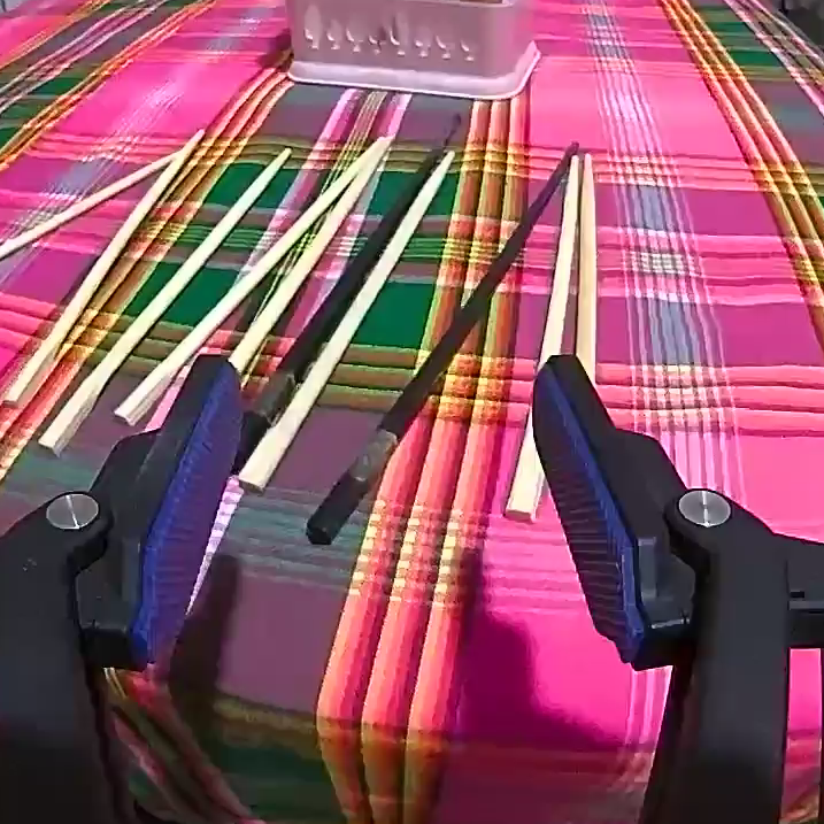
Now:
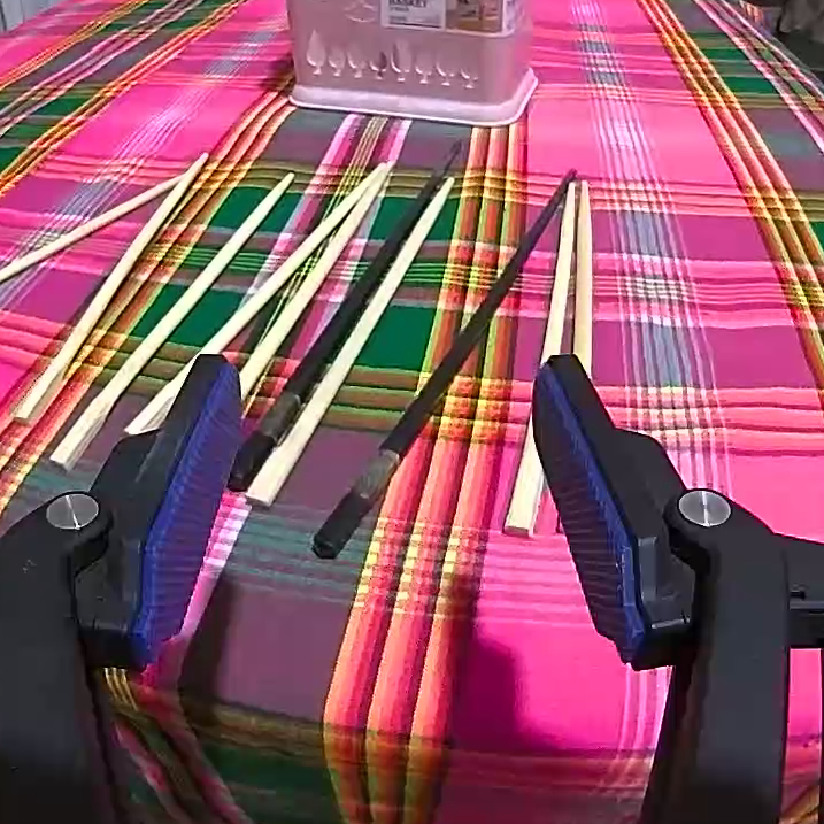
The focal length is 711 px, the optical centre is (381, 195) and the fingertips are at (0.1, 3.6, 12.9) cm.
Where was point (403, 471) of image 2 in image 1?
[401, 453]
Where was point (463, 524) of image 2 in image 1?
[463, 508]
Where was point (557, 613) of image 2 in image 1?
[560, 600]
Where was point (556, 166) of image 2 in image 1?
[559, 138]
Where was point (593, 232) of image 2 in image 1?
[597, 206]
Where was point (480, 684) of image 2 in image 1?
[483, 671]
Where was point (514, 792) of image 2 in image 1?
[517, 784]
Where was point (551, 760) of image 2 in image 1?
[553, 753]
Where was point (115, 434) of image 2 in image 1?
[108, 421]
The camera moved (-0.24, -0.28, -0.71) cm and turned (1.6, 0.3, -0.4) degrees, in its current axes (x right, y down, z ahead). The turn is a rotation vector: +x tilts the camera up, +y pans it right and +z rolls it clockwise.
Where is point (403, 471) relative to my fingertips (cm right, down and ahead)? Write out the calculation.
In image 1: (401, 453)
Lens distortion: small
Without the rotation = (401, 453) rotated by (-1.6, -0.3, 0.4) degrees = (396, 476)
Parallax in x = 396 - 403 = -7 px, too small to triangulate
Depth by eye ≈ 19.8 cm
Right of the camera ≈ 0.7 cm
Down from the camera ≈ 8.1 cm
From the fingertips = (right, down, depth) - fingertips = (0.7, 8.1, 19.8) - (0.1, 3.6, 12.9) = (0.6, 4.5, 6.9) cm
Is that point where the fingertips would close? no
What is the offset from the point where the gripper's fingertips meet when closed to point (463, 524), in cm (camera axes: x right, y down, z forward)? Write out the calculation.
In image 1: (463, 508)
Lens distortion: too large to triangulate
Depth by eye ≈ 18.0 cm
Right of the camera ≈ 2.3 cm
Down from the camera ≈ 9.1 cm
From the fingertips = (right, down, depth) - fingertips = (2.3, 9.1, 18.0) - (0.1, 3.6, 12.9) = (2.2, 5.5, 5.1) cm
Is that point where the fingertips would close? no
